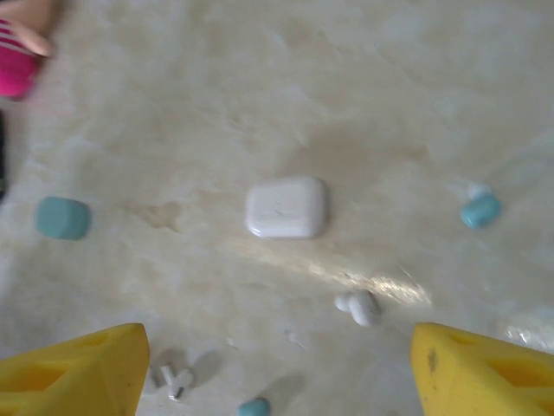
Q: I want to know how far the spot at (486, 112) is from the camera.
1: 31.8 inches
2: 8.4 inches
3: 4.3 inches
4: 16.3 inches
A: 2
Q: What is the distance between the camera and the spot at (474, 300)?
1: 3.0 inches
2: 7.8 inches
3: 1.9 inches
4: 4.9 inches
A: 2
Q: distance camera the spot at (96, 75)
1: 24.3 inches
2: 15.8 inches
3: 37.6 inches
A: 2
